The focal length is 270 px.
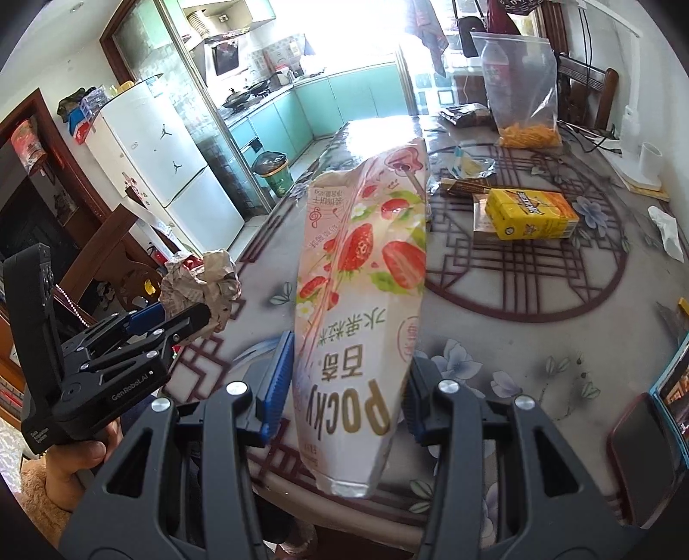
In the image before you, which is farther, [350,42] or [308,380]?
[350,42]

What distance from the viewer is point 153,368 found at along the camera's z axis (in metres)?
0.109

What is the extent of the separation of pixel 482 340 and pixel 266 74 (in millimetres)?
3679

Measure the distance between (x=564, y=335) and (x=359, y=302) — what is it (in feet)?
0.848

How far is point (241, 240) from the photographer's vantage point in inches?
75.40

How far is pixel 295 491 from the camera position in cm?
19.0

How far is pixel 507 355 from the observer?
21.8 centimetres

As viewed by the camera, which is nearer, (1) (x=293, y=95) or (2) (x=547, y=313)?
(2) (x=547, y=313)

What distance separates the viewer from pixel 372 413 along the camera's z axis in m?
0.078

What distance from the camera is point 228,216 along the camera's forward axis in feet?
6.153

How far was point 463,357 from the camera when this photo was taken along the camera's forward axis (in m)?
0.235

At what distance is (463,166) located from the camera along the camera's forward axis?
0.399 m

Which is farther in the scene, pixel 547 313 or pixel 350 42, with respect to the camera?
pixel 350 42

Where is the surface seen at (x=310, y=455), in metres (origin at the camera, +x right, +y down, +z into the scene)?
(-0.013, 0.072, 0.084)

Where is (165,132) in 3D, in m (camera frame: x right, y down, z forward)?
(-1.148, -0.889, 1.253)

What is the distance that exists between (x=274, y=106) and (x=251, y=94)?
1.061 feet

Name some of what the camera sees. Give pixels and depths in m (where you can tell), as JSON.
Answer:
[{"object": "phone", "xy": [641, 456]}, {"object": "brown bar wrapper", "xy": [465, 185], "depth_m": 0.353}, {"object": "yellow box", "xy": [529, 213], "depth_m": 0.246}, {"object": "pink strawberry Pocky bag", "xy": [366, 267], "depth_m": 0.099}]

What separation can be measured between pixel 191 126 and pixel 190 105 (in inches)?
7.54
